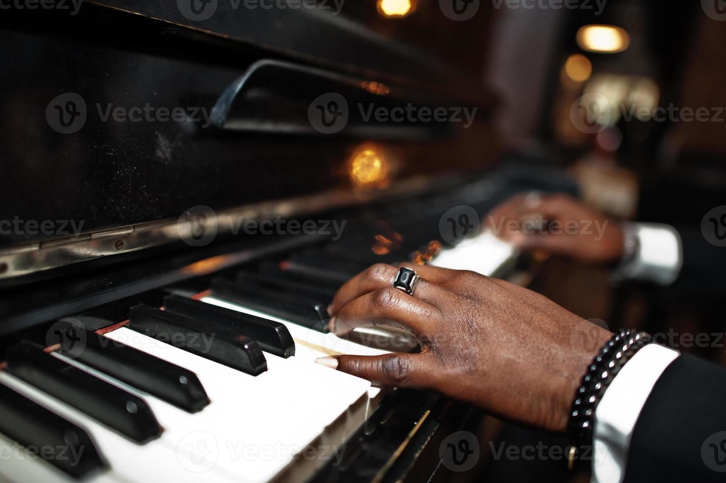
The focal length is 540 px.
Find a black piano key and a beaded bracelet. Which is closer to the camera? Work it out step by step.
Black piano key: at (139, 370), depth ≈ 23.9 cm
Beaded bracelet: at (599, 386), depth ≈ 27.7 cm
Compare the depths: 23.9 < 27.7
Answer: black piano key
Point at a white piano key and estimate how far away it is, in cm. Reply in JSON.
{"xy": [259, 410], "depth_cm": 23.4}
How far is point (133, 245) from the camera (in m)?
0.307
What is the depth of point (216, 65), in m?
0.355
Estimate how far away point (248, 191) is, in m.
0.397
